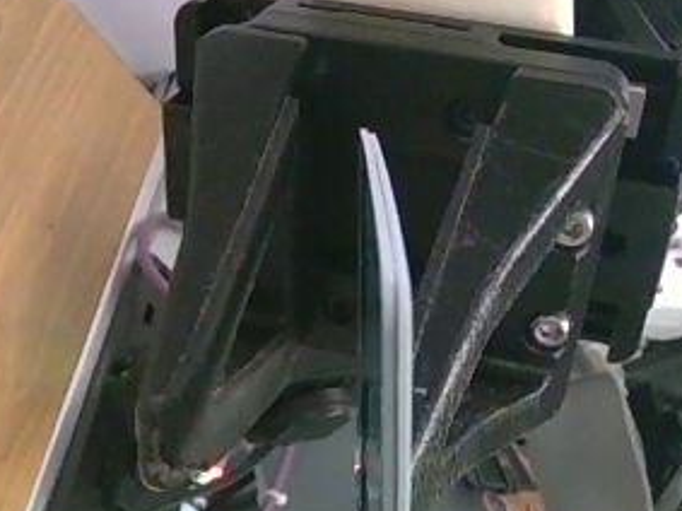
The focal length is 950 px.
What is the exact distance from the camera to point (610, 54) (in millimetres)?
174

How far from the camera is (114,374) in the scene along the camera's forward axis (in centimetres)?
48.7

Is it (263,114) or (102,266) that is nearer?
(263,114)

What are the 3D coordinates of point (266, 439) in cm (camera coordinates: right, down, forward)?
(-3.4, 8.4, 43.3)

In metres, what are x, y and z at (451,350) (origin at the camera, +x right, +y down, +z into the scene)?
(0.015, 0.013, 0.124)

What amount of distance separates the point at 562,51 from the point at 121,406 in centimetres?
35.5

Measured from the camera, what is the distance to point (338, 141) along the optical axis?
17.5 cm

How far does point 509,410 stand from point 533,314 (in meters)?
0.019

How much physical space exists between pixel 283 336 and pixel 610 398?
3.232 ft

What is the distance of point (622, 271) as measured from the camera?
19.0 cm

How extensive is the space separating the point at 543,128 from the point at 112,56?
0.532m

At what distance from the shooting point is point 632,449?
102.3cm

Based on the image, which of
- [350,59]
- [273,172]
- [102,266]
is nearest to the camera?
[273,172]

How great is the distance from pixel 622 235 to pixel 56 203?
1.295 ft

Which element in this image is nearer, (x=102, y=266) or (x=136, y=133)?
(x=102, y=266)

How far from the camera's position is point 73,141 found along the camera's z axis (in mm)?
558

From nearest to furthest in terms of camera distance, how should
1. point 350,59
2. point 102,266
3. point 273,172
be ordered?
point 273,172
point 350,59
point 102,266

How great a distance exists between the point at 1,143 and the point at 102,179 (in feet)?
0.254

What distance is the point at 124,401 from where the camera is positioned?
0.478m

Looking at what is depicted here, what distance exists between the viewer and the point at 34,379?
452mm

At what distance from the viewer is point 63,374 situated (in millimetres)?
470

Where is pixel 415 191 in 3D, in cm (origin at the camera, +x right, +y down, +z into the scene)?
(1.4, -1.2, 17.6)
